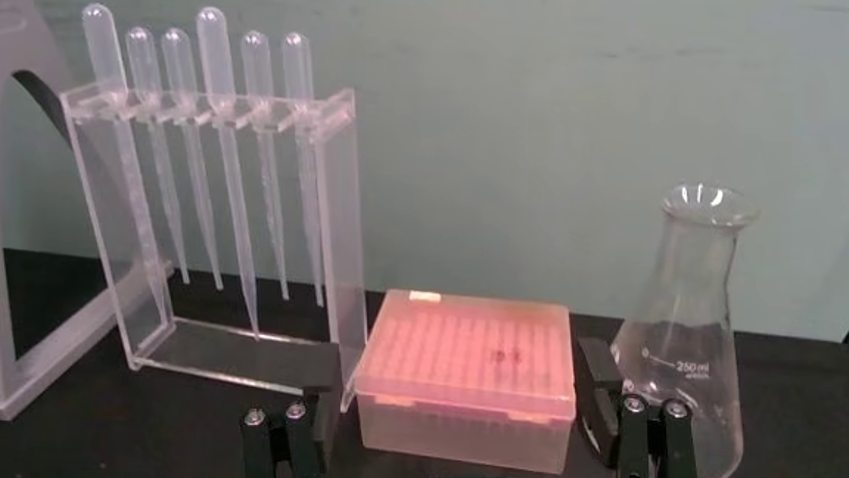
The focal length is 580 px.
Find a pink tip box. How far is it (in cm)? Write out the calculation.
Position in the image: (470, 378)
Opposite edges: (456, 460), (479, 296)
Apparent size = √((479 - 456)² + (460 - 296)²) = 166 px
Actual size ≈ 9.6 cm
Distance = focal length · actual size / apparent size = 580 · 9.6 / 166 = 33.5 cm
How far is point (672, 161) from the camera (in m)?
0.67
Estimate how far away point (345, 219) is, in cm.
32.6
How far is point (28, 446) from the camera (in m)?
0.33
